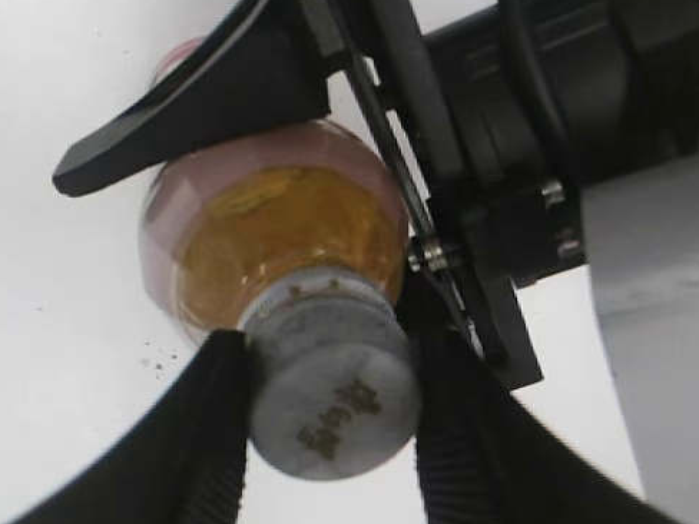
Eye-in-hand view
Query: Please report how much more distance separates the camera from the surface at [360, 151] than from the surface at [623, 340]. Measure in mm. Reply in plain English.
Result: By about 67 mm.
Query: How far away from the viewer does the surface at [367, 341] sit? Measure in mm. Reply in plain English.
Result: The camera is 110 mm from the surface at [367, 341].
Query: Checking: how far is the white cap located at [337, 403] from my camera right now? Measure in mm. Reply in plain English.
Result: The camera is 112 mm from the white cap located at [337, 403].
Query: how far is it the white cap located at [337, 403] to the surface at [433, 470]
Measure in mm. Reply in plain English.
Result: Roughly 18 mm in a straight line.
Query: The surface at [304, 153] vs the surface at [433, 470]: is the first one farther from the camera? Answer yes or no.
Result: yes
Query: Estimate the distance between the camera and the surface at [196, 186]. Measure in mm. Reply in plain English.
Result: I'd estimate 158 mm.
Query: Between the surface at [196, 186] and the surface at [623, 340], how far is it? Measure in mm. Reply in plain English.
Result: I get 97 mm.
